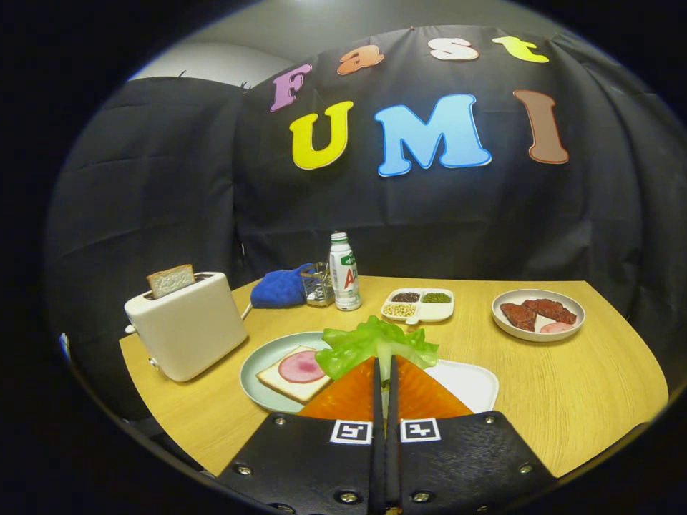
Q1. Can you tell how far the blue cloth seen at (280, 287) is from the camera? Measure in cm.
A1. 63.2 cm

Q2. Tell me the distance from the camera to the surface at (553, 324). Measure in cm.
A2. 28.8 cm

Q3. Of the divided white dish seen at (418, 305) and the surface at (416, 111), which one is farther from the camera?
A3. The surface at (416, 111)

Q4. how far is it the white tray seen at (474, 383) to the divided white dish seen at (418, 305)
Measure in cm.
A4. 27.9 cm

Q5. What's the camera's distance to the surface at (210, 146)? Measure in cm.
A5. 100.4 cm

